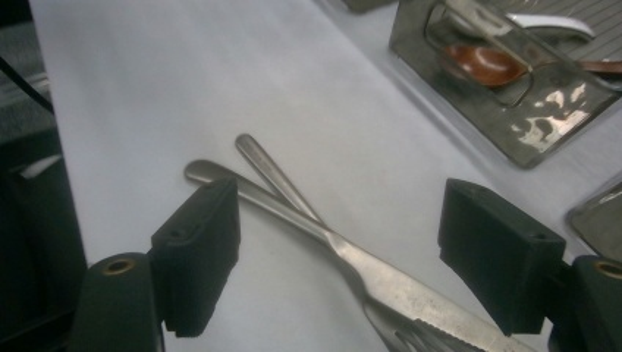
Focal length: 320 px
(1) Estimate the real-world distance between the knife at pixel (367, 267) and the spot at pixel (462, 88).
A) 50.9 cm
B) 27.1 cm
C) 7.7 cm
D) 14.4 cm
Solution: D
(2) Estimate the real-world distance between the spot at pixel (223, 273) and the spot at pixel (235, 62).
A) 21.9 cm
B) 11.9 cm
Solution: A
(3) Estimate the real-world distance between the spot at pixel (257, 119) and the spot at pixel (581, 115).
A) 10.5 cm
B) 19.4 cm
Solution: B
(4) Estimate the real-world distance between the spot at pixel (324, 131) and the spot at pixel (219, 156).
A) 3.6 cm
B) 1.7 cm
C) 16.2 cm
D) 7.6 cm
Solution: D
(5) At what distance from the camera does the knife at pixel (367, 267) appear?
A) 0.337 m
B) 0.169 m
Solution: B
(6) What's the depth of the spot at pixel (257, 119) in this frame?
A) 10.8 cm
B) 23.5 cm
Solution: B
